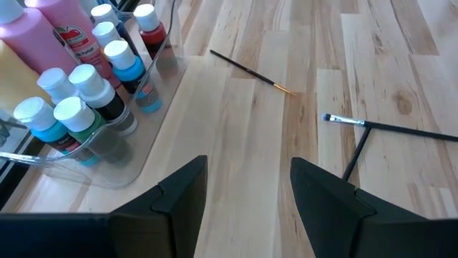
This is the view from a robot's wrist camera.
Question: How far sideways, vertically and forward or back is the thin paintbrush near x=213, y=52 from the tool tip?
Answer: 3.9 cm to the left, 4.6 cm up, 30.8 cm forward

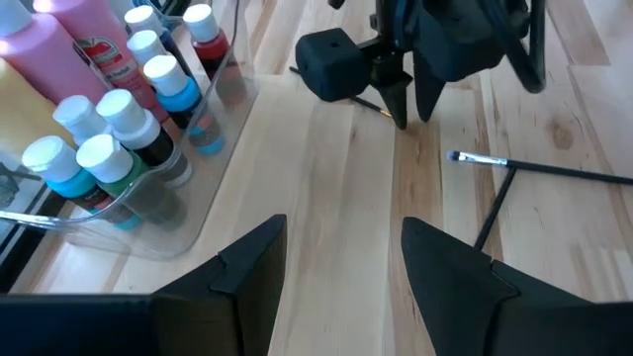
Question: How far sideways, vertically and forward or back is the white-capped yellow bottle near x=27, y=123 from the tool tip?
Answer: 21.7 cm to the left, 1.7 cm up, 12.7 cm forward

